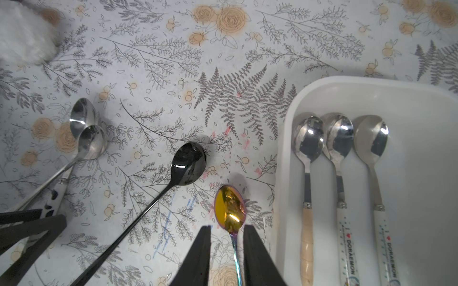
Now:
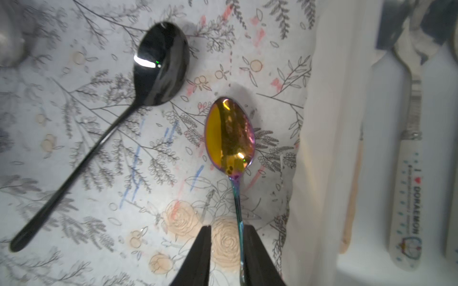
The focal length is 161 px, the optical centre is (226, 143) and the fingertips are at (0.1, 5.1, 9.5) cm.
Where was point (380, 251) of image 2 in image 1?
out of view
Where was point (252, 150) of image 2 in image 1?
[244, 216]
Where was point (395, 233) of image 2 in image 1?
[342, 274]
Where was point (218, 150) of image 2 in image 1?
[223, 215]
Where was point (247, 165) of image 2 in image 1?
[241, 225]
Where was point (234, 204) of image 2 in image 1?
[233, 254]
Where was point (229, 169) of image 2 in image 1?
[229, 228]
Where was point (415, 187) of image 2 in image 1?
[347, 240]
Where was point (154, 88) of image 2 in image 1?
[184, 178]
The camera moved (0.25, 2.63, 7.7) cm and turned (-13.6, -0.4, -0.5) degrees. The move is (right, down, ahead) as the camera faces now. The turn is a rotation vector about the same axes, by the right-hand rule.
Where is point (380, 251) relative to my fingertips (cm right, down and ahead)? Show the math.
In image 1: out of view, so can't triangulate
Estimated depth ≈ 11.8 cm
Right of the camera ≈ 11.4 cm
Down from the camera ≈ 7.5 cm
From the fingertips = (right, down, depth) - fingertips = (11.4, 7.5, 11.8) - (0.1, 5.1, 9.5) = (11.3, 2.4, 2.3) cm
Between the fingers? no
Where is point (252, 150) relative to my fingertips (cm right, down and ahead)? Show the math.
In image 1: (244, 216)
Lens distortion: small, but non-square pixels can throw off triangulation
Estimated depth ≈ 10.8 cm
Right of the camera = (x - centre x) × depth / focal length = (252 - 226) × 10.8 / 161 = 1.7 cm
Down from the camera = (y - centre y) × depth / focal length = (150 - 143) × 10.8 / 161 = 0.5 cm
From the fingertips = (right, down, depth) - fingertips = (1.7, 0.5, 10.8) - (0.1, 5.1, 9.5) = (1.6, -4.6, 1.3) cm
Between the fingers? no
